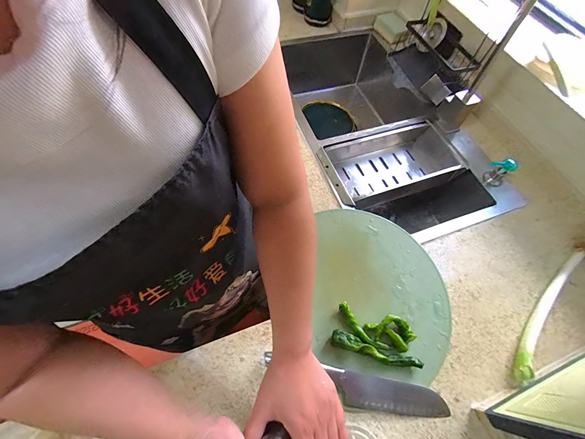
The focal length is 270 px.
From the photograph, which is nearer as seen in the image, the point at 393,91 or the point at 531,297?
the point at 531,297

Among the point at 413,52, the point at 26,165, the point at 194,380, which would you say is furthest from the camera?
the point at 413,52

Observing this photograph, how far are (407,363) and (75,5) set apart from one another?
53.6cm

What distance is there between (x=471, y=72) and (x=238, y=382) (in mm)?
868

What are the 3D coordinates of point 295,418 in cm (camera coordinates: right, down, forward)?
(0.3, 21.9, 29.5)

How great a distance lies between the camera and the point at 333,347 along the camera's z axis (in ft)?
1.440

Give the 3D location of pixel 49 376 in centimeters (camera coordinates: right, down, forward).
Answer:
(-23.3, 15.0, 25.7)

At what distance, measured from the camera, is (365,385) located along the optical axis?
0.413m

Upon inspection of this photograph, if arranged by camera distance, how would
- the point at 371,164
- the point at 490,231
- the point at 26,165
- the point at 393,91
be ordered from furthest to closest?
1. the point at 393,91
2. the point at 371,164
3. the point at 490,231
4. the point at 26,165

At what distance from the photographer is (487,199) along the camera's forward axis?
64.4cm

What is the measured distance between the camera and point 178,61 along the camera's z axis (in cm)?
15.8

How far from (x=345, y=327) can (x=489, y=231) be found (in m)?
0.391

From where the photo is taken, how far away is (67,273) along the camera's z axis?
0.161 m

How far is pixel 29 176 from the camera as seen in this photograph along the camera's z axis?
142 mm

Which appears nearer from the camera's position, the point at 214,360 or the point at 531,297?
the point at 214,360

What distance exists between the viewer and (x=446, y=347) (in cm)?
46.0

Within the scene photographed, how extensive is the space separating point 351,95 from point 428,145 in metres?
0.451

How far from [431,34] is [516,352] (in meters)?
0.810

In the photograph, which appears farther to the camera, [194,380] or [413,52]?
[413,52]

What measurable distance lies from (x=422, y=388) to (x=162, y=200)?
47.2 centimetres

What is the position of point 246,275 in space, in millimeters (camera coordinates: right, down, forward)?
(-75, 92, 440)

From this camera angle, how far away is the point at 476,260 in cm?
54.7

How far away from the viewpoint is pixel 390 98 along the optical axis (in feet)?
2.946
